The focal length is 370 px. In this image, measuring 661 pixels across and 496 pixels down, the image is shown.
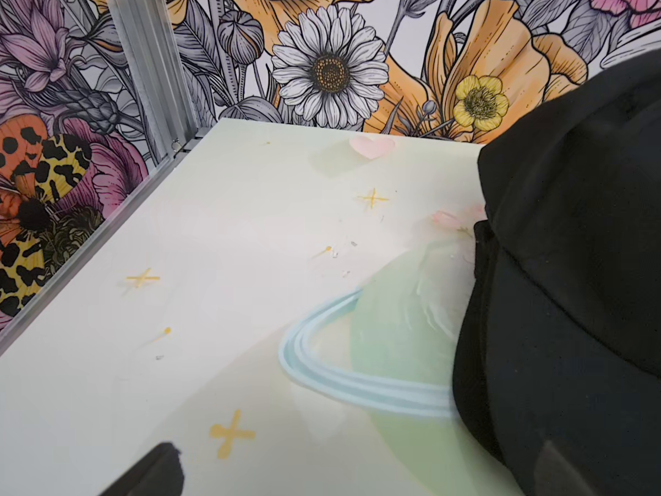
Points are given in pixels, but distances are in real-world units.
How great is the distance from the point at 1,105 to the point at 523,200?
1.155ft

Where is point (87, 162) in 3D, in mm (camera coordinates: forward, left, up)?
(359, 218, 72)

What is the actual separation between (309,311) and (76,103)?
27.0 centimetres

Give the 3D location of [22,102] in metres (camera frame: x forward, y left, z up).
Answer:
(0.300, 0.227, 0.101)

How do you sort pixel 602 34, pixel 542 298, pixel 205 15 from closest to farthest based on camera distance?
pixel 542 298
pixel 602 34
pixel 205 15

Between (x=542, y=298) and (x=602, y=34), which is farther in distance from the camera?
(x=602, y=34)

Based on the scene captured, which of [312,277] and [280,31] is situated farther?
[280,31]

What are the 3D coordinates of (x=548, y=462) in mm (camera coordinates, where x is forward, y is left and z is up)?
(88, -55, -51)

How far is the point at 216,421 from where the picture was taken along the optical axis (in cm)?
20.6

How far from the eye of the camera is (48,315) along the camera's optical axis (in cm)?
27.1

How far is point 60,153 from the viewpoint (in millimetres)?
337

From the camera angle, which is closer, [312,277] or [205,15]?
[312,277]

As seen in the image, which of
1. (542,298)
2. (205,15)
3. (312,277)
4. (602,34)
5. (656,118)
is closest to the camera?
(656,118)

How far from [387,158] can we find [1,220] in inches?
12.88

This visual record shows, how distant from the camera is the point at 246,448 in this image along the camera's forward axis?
0.639 feet

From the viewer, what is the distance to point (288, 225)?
324 mm

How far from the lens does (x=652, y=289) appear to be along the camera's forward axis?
0.14 metres

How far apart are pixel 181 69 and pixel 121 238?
7.81 inches

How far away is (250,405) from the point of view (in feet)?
0.69

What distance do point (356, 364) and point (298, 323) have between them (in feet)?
0.16

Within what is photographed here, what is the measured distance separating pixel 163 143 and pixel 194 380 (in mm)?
283

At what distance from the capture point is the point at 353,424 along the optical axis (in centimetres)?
20.0

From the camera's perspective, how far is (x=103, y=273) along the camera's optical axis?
0.30 meters
